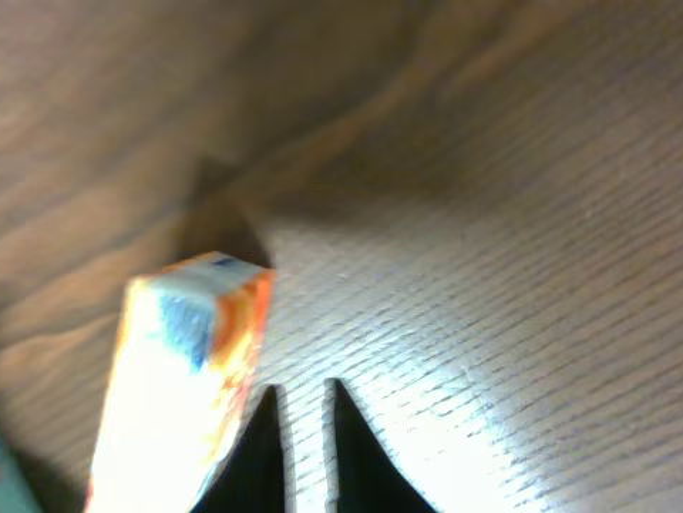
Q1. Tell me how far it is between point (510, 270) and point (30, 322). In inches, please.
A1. 7.1 inches

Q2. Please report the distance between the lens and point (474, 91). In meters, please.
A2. 0.152 meters

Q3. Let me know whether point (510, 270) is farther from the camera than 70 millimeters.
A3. yes

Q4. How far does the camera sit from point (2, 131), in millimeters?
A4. 160 millimeters

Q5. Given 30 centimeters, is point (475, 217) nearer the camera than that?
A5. yes

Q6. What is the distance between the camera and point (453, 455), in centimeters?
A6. 16.8 centimeters

